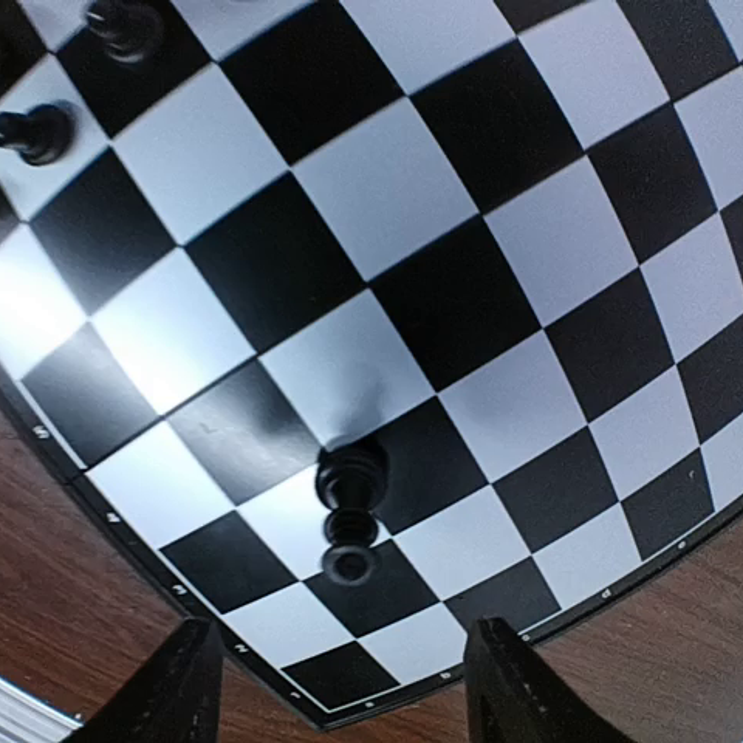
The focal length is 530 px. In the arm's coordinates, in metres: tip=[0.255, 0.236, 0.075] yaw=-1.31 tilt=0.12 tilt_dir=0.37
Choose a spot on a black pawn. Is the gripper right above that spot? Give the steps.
Black pawn: at (39, 135)
Spot straight below the gripper: (343, 512)
Gap right in the image ≈ -0.069 m
Gap up in the image ≈ 0.103 m
Image right, in the arm's axes = (cos(yaw), sin(yaw)) = (cos(-1.31), sin(-1.31)) = (0.258, -0.966)
Image up, in the arm's axes = (-sin(yaw), cos(yaw)) = (0.966, 0.258)
Move = gap right · image right + gap up · image up = -0.069 · (0.258, -0.966) + 0.103 · (0.966, 0.258) = (0.082, 0.093) m
Goal = tip + move = (0.255, 0.236) + (0.082, 0.093) = (0.337, 0.329) m
Distance to move = √(0.082² + 0.093²) = 0.124 m
Lined up (within 0.02 m)? 0.124 ≥ 0.02, so no
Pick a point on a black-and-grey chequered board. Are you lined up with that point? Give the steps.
Black-and-grey chequered board: at (503, 239)
Spot straight below the gripper: (343, 512)
Gap right in the image ≈ 0.039 m
Gap up in the image ≈ 0.073 m
Image right, in the arm's axes = (cos(yaw), sin(yaw)) = (cos(-1.31), sin(-1.31)) = (0.258, -0.966)
Image up, in the arm's axes = (-sin(yaw), cos(yaw)) = (0.966, 0.258)
Move = gap right · image right + gap up · image up = 0.039 · (0.258, -0.966) + 0.073 · (0.966, 0.258) = (0.081, -0.019) m
Goal = tip + move = (0.255, 0.236) + (0.081, -0.019) = (0.336, 0.217) m
Distance to move = √(0.081² + (-0.019)²) = 0.083 m
Lined up (within 0.02 m)? 0.083 ≥ 0.02, so no
